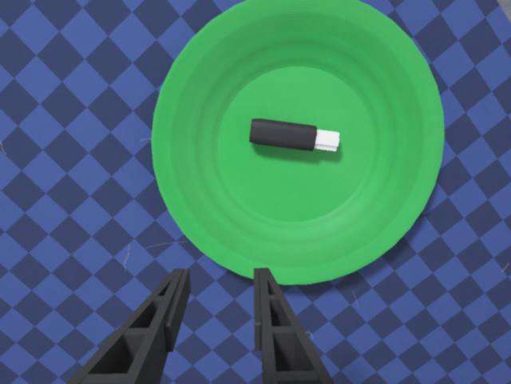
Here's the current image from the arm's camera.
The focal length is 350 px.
- What tool-frame translation puts the tip on the plug?
- right: 1.4 inches; up: 1.2 inches; forward: 4.7 inches
- Does the TCP fall short of the plate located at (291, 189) after 8 inches along its heading?
- no
- How far off is pixel (200, 70) from the fingertips in each gripper direction?
- left: 0.8 inches; up: 2.8 inches; forward: 4.8 inches
- Can you confirm the jaws are lined up with pixel (321, 187) to within 1 inch?
- no
